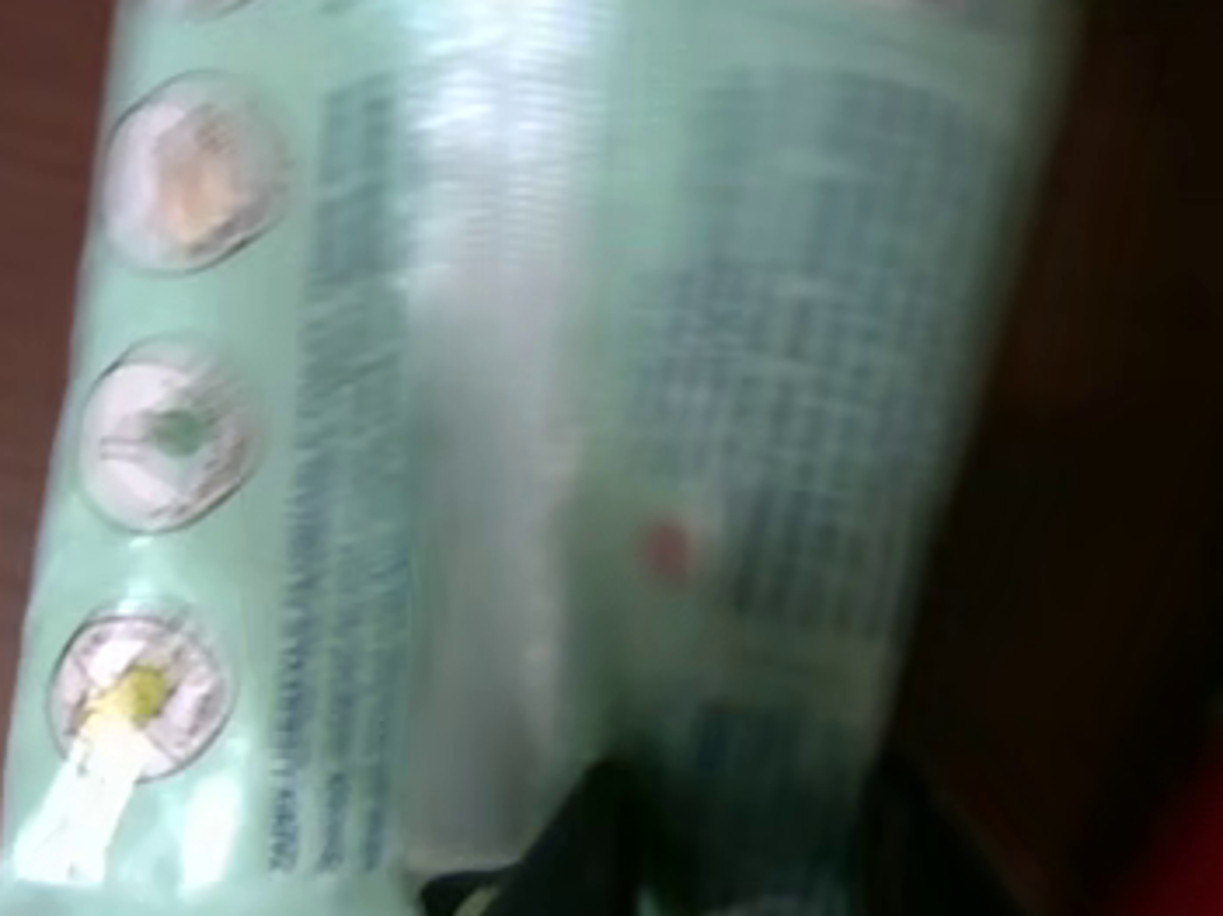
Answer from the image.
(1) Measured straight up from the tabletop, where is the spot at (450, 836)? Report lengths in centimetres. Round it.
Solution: It's 2 centimetres up.
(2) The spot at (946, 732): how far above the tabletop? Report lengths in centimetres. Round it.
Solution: Its height is 0 centimetres.
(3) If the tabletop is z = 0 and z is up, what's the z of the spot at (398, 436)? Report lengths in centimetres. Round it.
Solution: It's 2 centimetres up.
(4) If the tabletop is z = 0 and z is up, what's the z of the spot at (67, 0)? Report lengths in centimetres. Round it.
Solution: Its height is 0 centimetres.
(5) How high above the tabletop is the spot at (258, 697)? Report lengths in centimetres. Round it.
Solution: Its height is 2 centimetres.
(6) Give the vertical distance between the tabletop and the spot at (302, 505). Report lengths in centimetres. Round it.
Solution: It's 2 centimetres up.
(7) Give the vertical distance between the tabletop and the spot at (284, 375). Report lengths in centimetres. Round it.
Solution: It's 2 centimetres up.
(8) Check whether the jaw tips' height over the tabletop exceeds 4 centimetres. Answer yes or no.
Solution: no
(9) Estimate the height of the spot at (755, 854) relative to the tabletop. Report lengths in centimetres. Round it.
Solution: It's 2 centimetres up.
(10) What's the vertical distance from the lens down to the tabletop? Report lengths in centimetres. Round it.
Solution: It's 11 centimetres up.
